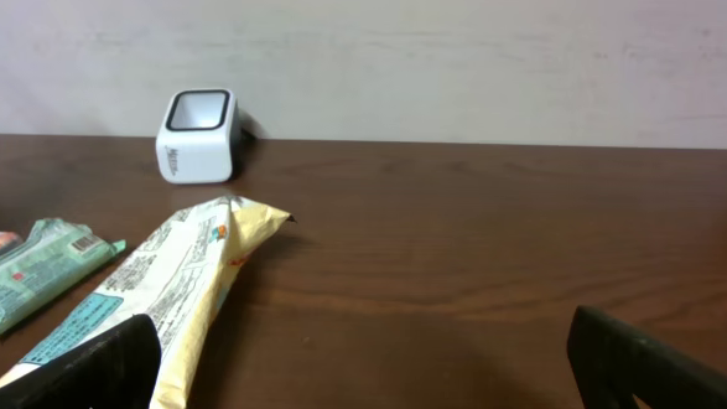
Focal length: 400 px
> What distance separates the spot at pixel (x=42, y=326) from the camera? Write numbers in words.
Thirty centimetres.
> Distance of the spot at pixel (x=654, y=10) from the lens? Write numbers in words.
Forty-nine centimetres.
> Check if the spot at pixel (x=368, y=386) is closer to camera than the spot at pixel (x=375, y=40). (yes/no)
Yes.
